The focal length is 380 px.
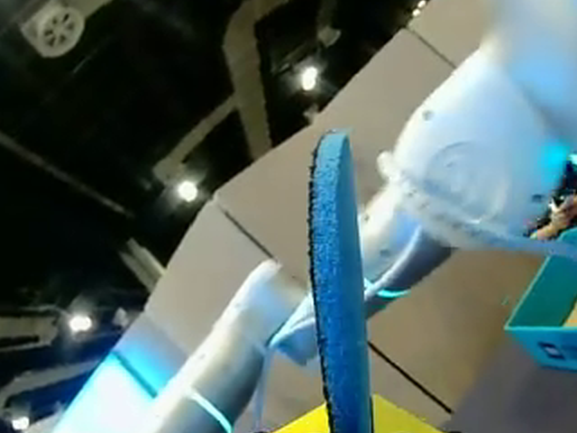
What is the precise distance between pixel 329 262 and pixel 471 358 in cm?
195.2

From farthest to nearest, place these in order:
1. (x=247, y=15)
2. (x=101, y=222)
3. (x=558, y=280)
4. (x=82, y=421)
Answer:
(x=101, y=222) > (x=247, y=15) > (x=82, y=421) > (x=558, y=280)

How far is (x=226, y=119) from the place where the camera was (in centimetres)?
570.8

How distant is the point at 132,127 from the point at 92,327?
3.44 m

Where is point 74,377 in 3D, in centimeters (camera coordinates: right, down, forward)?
(-390.0, 262.1, 549.0)

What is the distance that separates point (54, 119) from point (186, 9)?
6.503ft

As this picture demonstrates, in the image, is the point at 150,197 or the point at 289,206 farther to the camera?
the point at 150,197

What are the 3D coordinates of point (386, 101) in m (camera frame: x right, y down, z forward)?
(0.520, -0.643, 1.989)

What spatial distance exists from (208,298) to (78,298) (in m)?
5.36

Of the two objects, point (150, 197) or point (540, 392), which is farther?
point (150, 197)

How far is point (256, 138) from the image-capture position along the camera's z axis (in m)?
6.01

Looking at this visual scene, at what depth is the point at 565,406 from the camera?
496 millimetres

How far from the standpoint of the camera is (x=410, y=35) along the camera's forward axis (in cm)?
193.1

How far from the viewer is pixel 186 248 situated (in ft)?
6.09

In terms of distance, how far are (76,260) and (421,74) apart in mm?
5719

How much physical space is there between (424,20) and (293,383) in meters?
2.10

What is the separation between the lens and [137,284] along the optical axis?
6.04m

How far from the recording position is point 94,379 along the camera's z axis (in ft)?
5.66

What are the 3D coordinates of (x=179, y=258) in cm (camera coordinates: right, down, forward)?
(-56.1, 20.3, 188.0)

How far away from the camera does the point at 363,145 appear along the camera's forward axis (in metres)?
2.03

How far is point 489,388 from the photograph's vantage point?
0.78 m

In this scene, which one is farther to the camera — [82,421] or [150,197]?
[150,197]

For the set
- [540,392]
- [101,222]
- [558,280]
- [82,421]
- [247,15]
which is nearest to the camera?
[540,392]
